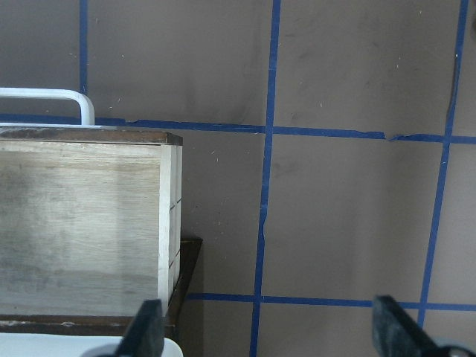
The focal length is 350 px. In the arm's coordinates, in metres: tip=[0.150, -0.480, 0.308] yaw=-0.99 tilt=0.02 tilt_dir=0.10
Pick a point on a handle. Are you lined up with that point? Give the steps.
Handle: at (37, 93)
Spot straight below the gripper: (248, 202)
Gap right in the picture: about -0.185 m
Gap up in the picture: about 0.124 m
Picture right, in the arm's axes = (cos(yaw), sin(yaw)) = (cos(-0.99), sin(-0.99)) = (0.549, -0.836)
Picture up, in the arm's axes = (-sin(yaw), cos(yaw)) = (0.836, 0.549)
Move = gap right * picture right + gap up * picture up = -0.185 * (0.549, -0.836) + 0.124 * (0.836, 0.549) = (0.002, 0.223) m
New position = tip + move = (0.150, -0.480) + (0.002, 0.223) = (0.152, -0.257) m
Distance to move = sqrt(0.002^2 + 0.223^2) = 0.223 m
Lined up (within 0.02 m)? 0.223 >= 0.02, so no
